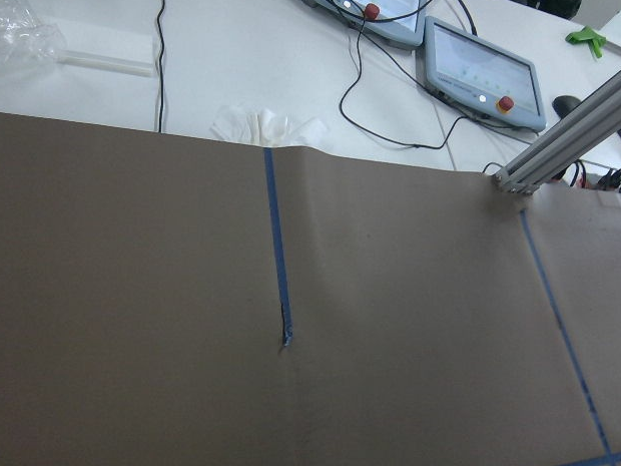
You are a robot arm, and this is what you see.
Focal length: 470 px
the surface at (562, 100) depth (cm): 109.8
the surface at (175, 428) observed depth (cm): 39.5
less depth (the surface at (101, 264) vs the surface at (210, 196)): surface at (101, 264)
the surface at (498, 42) or the surface at (414, 453) in front: surface at (414, 453)
range to the surface at (55, 173) (cm): 45.8
